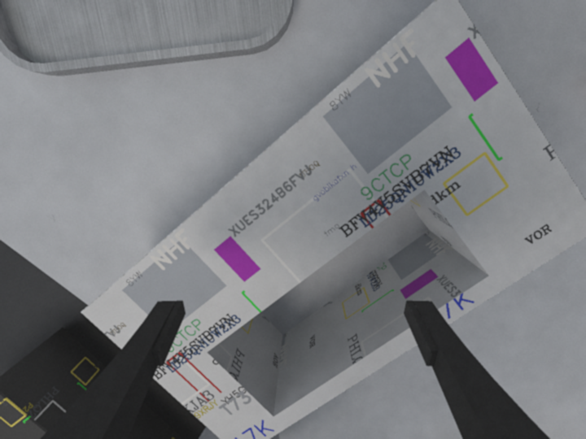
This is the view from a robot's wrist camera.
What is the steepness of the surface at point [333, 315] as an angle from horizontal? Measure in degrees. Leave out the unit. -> 90
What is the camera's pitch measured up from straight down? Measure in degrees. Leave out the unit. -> 15
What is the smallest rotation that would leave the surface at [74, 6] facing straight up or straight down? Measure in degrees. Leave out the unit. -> 0
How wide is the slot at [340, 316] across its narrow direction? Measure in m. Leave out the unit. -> 0.051
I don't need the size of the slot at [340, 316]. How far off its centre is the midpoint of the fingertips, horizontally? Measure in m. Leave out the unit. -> 0.031
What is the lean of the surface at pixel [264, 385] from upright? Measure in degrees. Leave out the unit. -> 0
